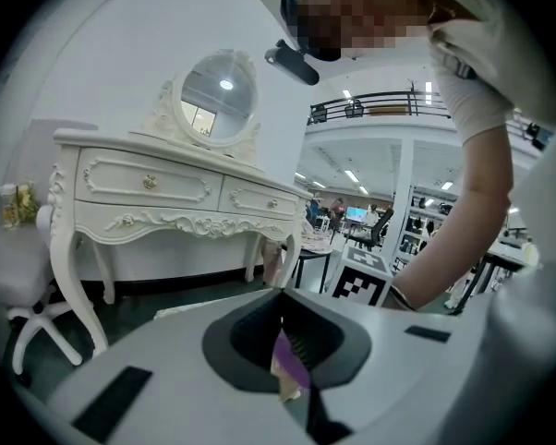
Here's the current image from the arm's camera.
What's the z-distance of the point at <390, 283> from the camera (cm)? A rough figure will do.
approx. 12 cm
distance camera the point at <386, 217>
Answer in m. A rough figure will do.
approx. 1.69 m
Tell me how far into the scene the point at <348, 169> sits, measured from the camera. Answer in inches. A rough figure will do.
approx. 170 in
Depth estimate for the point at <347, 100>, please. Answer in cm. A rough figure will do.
approx. 247 cm
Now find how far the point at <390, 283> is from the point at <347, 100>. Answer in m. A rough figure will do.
approx. 4.13 m
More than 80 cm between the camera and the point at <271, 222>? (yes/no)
no
